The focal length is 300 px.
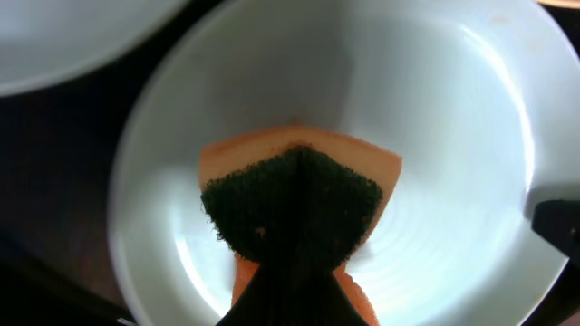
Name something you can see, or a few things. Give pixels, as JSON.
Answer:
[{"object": "orange sponge", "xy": [299, 148]}]

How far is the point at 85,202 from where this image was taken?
0.112 meters

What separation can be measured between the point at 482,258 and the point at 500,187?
37mm

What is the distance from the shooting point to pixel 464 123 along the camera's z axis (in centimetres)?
12.3

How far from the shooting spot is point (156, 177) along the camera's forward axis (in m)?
0.106

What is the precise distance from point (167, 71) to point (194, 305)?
3.73 inches

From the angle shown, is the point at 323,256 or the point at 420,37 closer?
the point at 323,256

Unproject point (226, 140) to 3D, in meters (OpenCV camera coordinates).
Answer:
(-0.024, -0.008, 0.106)

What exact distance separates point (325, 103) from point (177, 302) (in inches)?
3.94

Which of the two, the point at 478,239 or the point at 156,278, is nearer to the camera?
the point at 156,278

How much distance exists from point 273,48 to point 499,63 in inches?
3.39

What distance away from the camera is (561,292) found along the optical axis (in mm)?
151

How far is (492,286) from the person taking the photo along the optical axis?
0.141m

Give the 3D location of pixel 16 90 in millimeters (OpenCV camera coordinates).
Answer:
(-78, -21, 82)

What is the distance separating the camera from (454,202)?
5.31 inches

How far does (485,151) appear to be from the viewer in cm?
12.8

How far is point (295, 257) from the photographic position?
73 millimetres

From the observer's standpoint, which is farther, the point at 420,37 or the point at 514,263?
the point at 514,263
